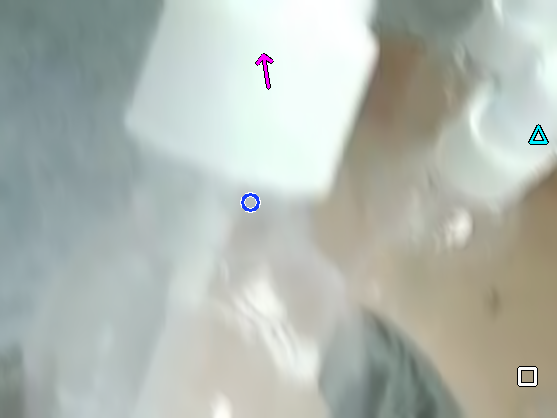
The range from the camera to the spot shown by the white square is 12 inches.
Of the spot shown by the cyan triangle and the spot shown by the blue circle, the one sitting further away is the spot shown by the cyan triangle.
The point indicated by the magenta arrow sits 3 inches from the camera.
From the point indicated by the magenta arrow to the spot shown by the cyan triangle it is 4 inches.
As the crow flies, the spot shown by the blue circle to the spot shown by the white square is 9 inches.
